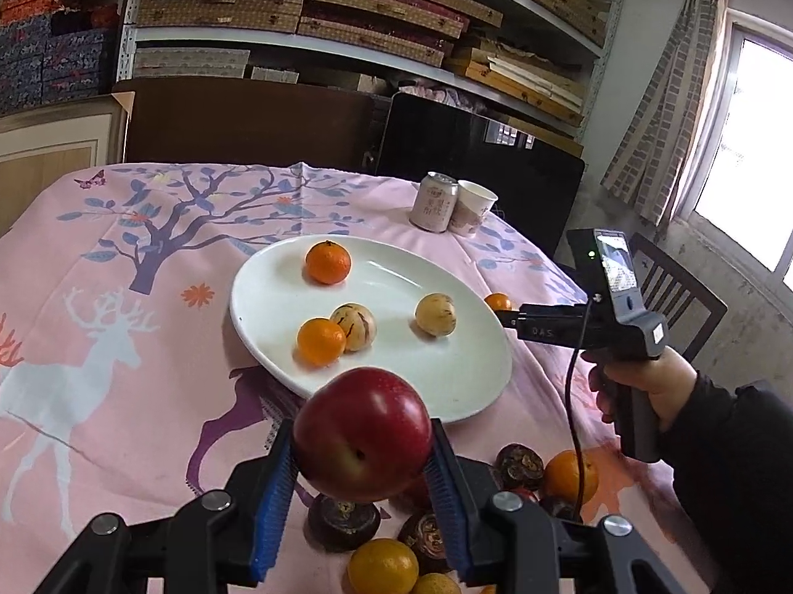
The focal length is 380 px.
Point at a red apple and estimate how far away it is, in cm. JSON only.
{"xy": [363, 430], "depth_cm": 9.7}
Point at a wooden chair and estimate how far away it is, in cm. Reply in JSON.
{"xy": [674, 295], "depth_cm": 75.3}
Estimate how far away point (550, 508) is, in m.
0.218
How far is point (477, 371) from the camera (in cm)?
33.0
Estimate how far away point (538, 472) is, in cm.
24.4
